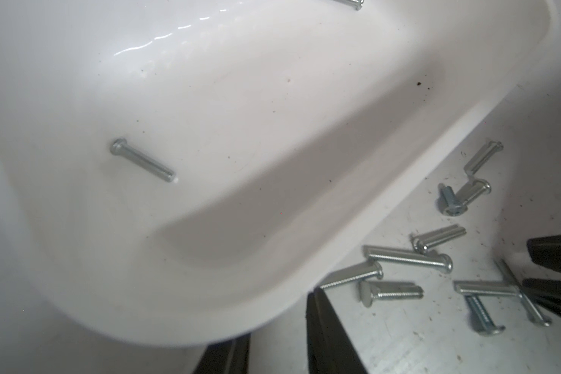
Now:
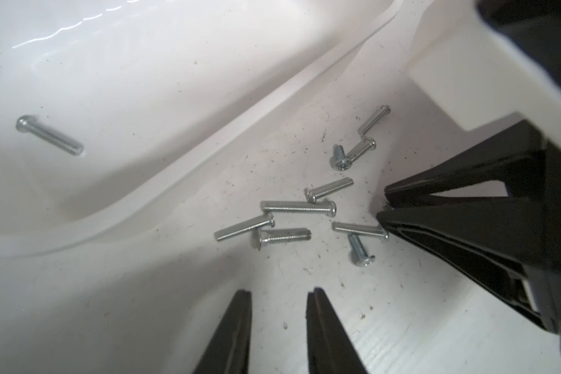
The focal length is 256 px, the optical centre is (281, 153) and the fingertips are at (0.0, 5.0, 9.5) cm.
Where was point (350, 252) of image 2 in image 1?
[467, 318]
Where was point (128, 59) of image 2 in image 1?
[221, 74]
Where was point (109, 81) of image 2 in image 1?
[202, 98]
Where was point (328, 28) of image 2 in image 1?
[426, 45]
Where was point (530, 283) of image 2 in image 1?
out of view
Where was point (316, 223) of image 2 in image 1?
[425, 278]
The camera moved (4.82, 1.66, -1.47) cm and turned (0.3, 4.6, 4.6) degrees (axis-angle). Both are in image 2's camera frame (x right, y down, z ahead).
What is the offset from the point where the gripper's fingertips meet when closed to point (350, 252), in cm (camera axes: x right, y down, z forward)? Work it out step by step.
In image 1: (467, 318)
Lens distortion: small
Corrected for the turn = (467, 318) rotated by (-0.3, -4.6, -4.6) degrees = (450, 297)
Parallax in x = 450 - 350 = 100 px
Pixels from centre = 450 - 281 = 169 px
Depth = (focal length · move right - pixels from centre · move ahead) / parallax = (256 · 4.82 - 169 · (-1.47)) / 100 = (1233.92 - (-248.43)) / 100 = 1482.35 / 100 = 14.8 cm
Right of the camera ≈ 4.0 cm
Down from the camera ≈ 5.4 cm
Offset = (right, down, depth) - fingertips = (4.0, 5.4, 14.8) - (0.0, 5.0, 9.5) = (4.0, 0.4, 5.3) cm
Between the fingers? no
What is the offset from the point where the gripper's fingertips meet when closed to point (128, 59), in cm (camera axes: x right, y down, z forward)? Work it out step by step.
In image 1: (221, 74)
Lens distortion: small
Corrected for the turn = (221, 74) rotated by (-0.3, -4.6, -4.6) degrees = (193, 80)
Parallax in x = 193 - 128 = 65 px
Pixels from centre = 193 - 281 = -88 px
Depth = (focal length · move right - pixels from centre · move ahead) / parallax = (256 · 4.82 - (-88) · (-1.47)) / 65 = (1233.92 - 129.36) / 65 = 1104.56 / 65 = 17.0 cm
Right of the camera ≈ -10.2 cm
Down from the camera ≈ -5.8 cm
Offset = (right, down, depth) - fingertips = (-10.2, -5.8, 17.0) - (0.0, 5.0, 9.5) = (-10.2, -10.8, 7.5) cm
Between the fingers? no
